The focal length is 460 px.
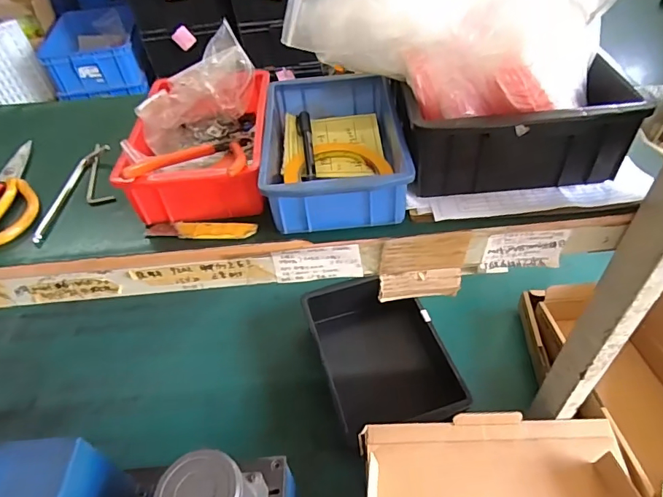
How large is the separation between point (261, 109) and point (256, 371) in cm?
52.0

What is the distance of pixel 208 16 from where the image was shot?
2406 mm

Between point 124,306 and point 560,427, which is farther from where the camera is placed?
point 124,306

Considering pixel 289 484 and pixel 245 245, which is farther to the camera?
pixel 289 484

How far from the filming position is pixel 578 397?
0.566 m

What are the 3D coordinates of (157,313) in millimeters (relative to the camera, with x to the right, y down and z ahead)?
(-350, 132, 944)

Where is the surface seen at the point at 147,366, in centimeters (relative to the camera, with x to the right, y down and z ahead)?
(-34.2, 22.0, 87.1)

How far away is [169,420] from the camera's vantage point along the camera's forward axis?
0.758 meters

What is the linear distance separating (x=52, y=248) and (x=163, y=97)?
0.195m

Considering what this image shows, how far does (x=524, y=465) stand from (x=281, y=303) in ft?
1.789

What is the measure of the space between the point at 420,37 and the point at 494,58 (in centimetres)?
6.2

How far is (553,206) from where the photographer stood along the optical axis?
0.410 meters

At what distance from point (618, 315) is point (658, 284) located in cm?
5.3

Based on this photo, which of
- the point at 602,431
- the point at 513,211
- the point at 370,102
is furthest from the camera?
the point at 602,431

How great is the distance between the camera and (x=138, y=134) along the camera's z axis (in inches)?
18.56

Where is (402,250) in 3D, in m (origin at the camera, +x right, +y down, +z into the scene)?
(0.067, 0.002, 0.432)

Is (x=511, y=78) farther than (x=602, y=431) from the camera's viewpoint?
No

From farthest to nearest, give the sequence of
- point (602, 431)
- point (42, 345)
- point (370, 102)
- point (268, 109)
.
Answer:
point (42, 345)
point (602, 431)
point (370, 102)
point (268, 109)

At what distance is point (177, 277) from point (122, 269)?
50 millimetres

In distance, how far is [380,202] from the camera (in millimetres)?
404

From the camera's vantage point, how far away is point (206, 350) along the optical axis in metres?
0.887

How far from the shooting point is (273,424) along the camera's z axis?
77.2 centimetres

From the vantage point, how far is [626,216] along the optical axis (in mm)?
417
